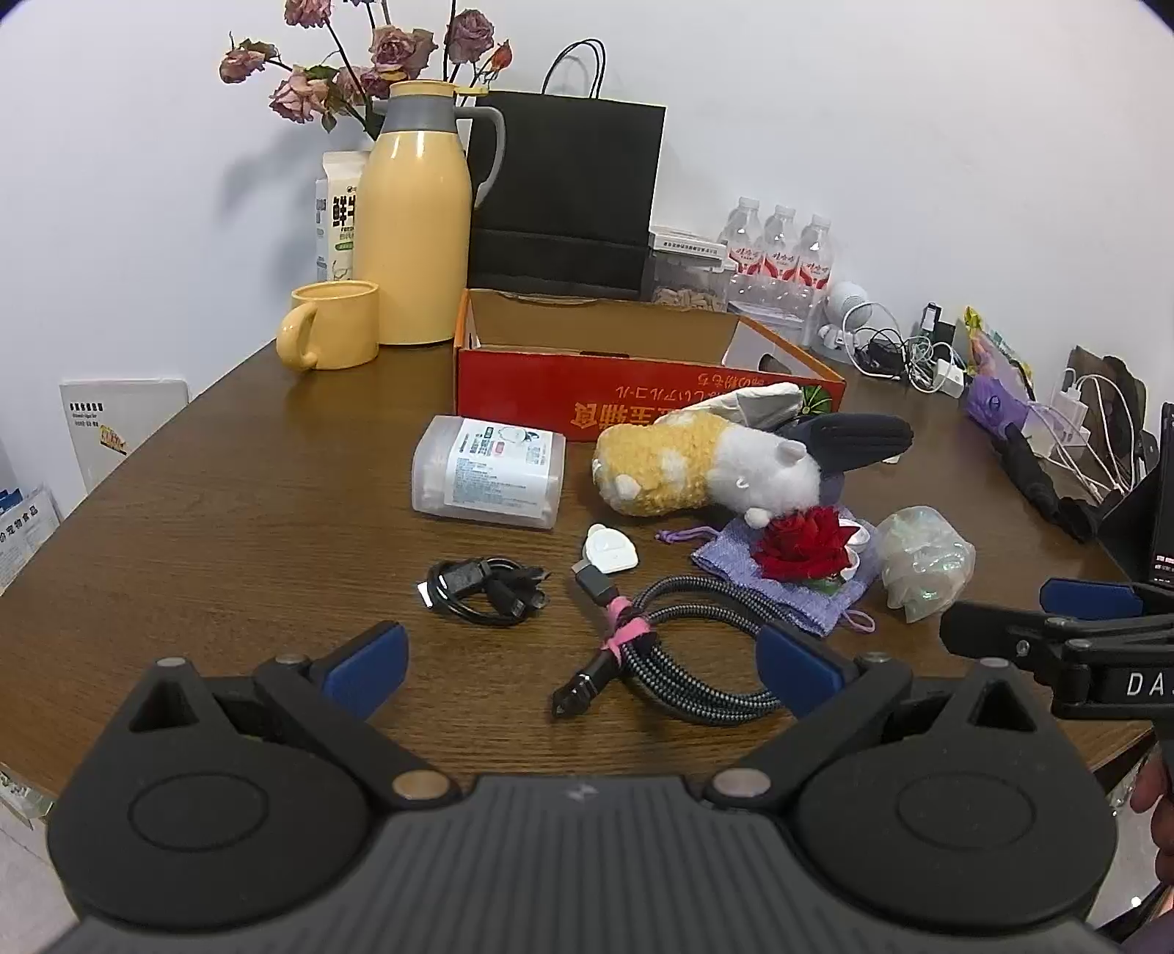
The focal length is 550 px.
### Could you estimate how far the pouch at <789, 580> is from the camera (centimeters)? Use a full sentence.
The distance between the lens and the pouch at <789, 580> is 28.4 centimeters.

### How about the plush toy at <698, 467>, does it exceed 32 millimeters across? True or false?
True

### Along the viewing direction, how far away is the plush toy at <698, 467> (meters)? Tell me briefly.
The depth of the plush toy at <698, 467> is 0.314 meters.

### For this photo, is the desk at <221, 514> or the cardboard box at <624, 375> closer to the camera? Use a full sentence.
In this photo, of the desk at <221, 514> and the cardboard box at <624, 375>, the one closer to the camera is the desk.

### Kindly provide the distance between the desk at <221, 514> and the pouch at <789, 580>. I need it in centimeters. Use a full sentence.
Going straight from the desk at <221, 514> to the pouch at <789, 580> covers 33.9 centimeters.

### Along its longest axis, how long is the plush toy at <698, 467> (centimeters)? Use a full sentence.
Physically, the plush toy at <698, 467> is about 12.9 centimeters in length.

